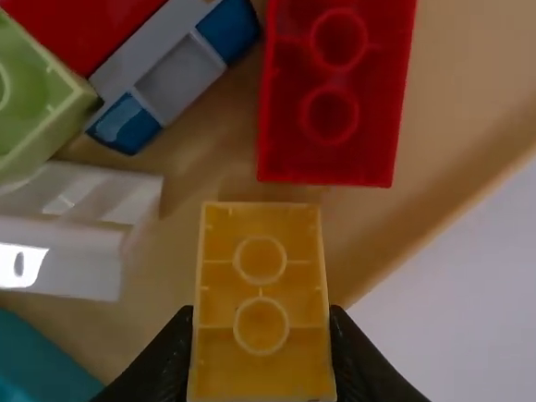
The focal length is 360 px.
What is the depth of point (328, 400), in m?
0.078
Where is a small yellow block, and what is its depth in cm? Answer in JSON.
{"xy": [261, 342], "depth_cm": 8.0}
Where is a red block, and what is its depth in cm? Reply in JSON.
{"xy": [341, 25], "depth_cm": 8.0}
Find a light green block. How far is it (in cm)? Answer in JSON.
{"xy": [18, 103], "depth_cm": 7.7}
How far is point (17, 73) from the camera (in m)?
0.076
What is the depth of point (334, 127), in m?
0.084
